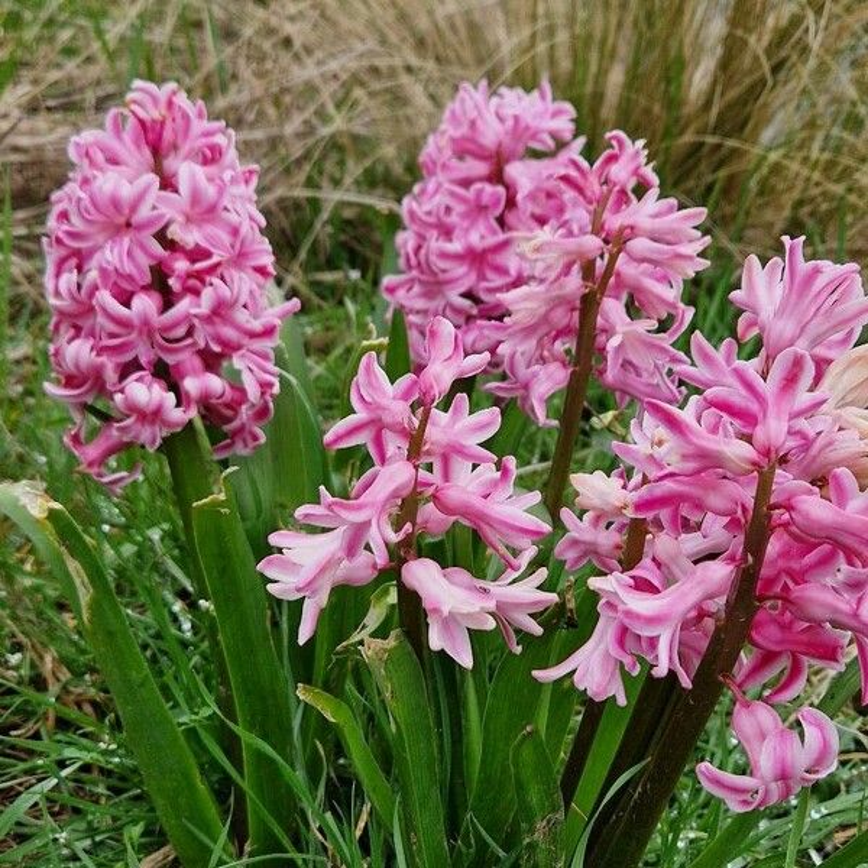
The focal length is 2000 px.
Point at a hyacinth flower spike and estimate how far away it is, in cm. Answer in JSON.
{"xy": [418, 505], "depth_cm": 61.8}
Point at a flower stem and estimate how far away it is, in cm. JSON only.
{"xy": [599, 706], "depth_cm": 64.9}
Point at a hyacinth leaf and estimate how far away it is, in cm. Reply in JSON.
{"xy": [248, 656], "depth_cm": 69.9}
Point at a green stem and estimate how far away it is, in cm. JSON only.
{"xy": [187, 495], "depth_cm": 75.9}
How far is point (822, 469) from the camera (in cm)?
57.6
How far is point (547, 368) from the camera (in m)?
0.752
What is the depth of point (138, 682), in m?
0.674
